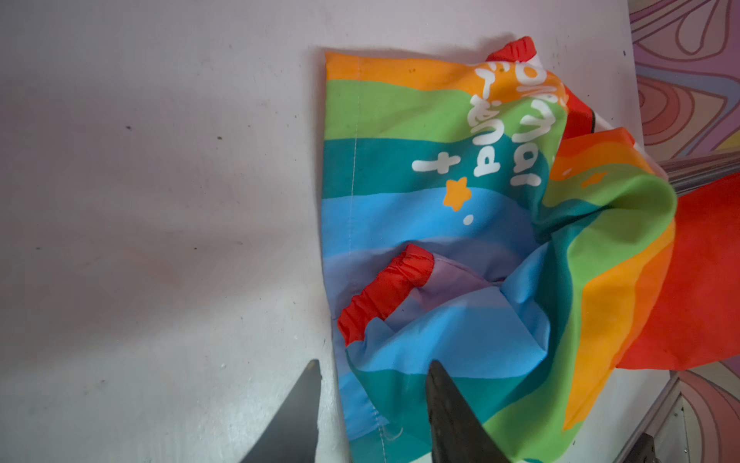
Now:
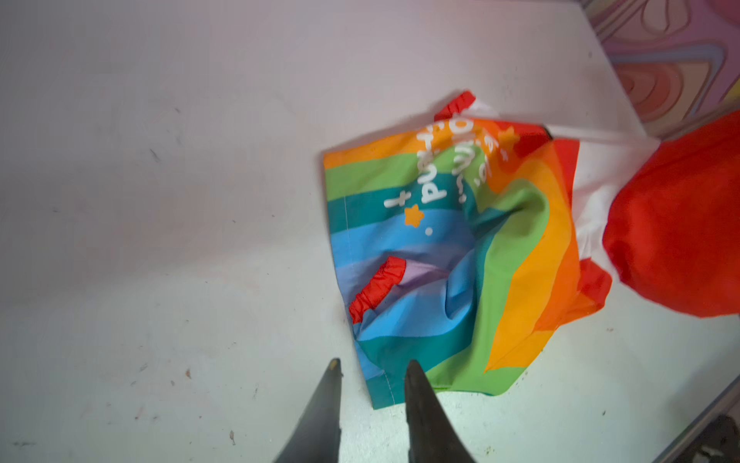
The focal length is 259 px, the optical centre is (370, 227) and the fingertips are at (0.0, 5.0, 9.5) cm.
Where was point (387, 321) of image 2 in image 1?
[417, 344]
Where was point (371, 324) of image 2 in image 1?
[387, 345]
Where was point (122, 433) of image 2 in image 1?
out of view
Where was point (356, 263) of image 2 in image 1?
[356, 252]
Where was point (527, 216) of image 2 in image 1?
[636, 217]
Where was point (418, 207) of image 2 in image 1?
[466, 181]
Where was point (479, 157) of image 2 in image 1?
[559, 124]
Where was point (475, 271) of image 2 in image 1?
[551, 282]
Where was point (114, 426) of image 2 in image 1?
out of view
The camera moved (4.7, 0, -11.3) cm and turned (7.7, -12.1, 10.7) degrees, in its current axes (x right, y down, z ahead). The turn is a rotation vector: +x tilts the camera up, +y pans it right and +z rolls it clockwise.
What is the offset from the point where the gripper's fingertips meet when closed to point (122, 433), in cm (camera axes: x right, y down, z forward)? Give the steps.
In image 1: out of view, so can't triangulate
Estimated depth ~ 20.1 cm
Right of the camera ~ -19.3 cm
Down from the camera ~ 15.0 cm
From the fingertips = (right, down, depth) - fingertips = (-19.3, 15.0, 20.1) - (0.0, 5.0, 9.5) = (-19.3, 10.0, 10.6) cm
Would the fingertips close on that exact spot? no
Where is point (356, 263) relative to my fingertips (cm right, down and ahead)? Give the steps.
In image 1: (356, 252)
Lens distortion: small
With the camera's turn undone = (356, 252) rotated by (-7.7, 12.1, -10.7) degrees = (420, 285)
Disparity in x = 420 - 356 = 64 px
Pixels from centre = 420 - 370 = 50 px
Depth = (focal length * move right - pixels from centre * move ahead) / disparity = (259 * 4.7 - 50 * (-11.3)) / 64 = (1217.3 - (-565)) / 64 = 1782.3 / 64 = 27.8 cm
Right of the camera ~ -1.5 cm
Down from the camera ~ 3.6 cm
From the fingertips = (right, down, depth) - fingertips = (-1.5, 3.6, 27.8) - (0.0, 5.0, 9.5) = (-1.5, -1.4, 18.3) cm
Would the fingertips close on that exact spot? no
